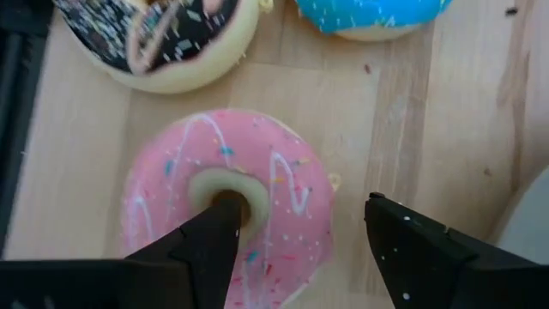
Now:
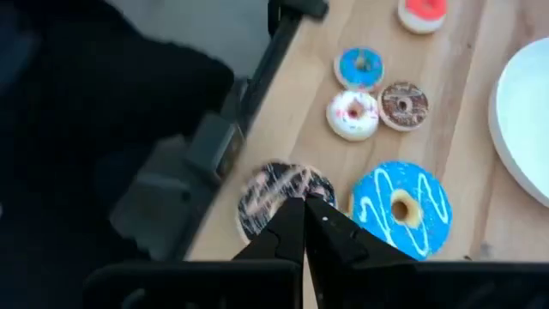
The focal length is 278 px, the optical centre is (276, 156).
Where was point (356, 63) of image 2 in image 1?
out of view
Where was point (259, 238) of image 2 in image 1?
on the gripper
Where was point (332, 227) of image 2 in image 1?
on the gripper
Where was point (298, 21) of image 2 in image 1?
out of view
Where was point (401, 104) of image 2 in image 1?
out of view
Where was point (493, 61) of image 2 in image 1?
out of view
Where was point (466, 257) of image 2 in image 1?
[510, 11]
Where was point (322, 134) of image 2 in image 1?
out of view
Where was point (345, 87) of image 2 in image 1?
out of view
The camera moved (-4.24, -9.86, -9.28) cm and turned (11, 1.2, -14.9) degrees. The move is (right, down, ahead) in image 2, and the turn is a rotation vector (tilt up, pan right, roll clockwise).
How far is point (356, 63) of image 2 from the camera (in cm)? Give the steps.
Match in image 1: out of view, so can't triangulate
Depth ≈ 26.0 cm
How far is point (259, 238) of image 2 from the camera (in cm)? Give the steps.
Match in image 1: it moves with the camera, so can't triangulate
Depth ≈ 6.9 cm
